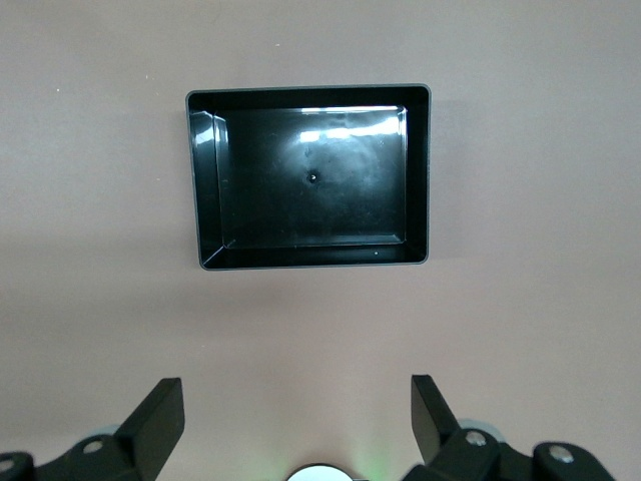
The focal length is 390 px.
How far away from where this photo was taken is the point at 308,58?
1.907 ft

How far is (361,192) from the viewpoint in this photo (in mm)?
621

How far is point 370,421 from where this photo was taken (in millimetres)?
692

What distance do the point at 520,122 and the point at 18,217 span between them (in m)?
0.82

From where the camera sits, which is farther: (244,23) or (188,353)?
(188,353)

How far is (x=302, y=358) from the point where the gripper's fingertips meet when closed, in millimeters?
527

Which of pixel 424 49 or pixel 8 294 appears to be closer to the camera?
pixel 424 49

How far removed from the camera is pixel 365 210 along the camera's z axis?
626 mm

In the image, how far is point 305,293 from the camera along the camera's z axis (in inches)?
25.63

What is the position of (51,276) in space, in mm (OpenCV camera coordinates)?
(-458, 57, 648)

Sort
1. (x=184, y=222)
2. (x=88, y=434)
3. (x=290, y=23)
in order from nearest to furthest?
(x=290, y=23) → (x=184, y=222) → (x=88, y=434)

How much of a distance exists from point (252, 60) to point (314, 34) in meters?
0.10

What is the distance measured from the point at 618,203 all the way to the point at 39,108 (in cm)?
92.7

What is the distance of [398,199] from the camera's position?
62.2 centimetres

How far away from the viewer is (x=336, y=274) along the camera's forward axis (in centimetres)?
64.5

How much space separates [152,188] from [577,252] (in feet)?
2.29

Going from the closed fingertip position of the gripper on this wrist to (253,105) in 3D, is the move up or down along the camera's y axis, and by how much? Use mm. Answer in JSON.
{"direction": "up", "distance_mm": 262}

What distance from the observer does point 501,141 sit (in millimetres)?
600

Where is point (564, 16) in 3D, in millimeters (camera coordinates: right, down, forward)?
(355, -331, 564)

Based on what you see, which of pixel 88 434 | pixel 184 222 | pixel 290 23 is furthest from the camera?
pixel 88 434

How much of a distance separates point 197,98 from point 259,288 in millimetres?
307

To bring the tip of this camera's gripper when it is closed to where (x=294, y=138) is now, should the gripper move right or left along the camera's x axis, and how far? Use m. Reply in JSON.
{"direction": "left", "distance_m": 0.033}

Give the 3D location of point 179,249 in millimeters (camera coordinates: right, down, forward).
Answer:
(-236, 11, 639)

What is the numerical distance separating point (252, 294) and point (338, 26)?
1.438 ft

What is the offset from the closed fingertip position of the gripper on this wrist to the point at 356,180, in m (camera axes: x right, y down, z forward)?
(0.063, -0.157, 0.453)

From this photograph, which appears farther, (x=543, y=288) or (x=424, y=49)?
(x=543, y=288)

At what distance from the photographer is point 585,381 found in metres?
0.67
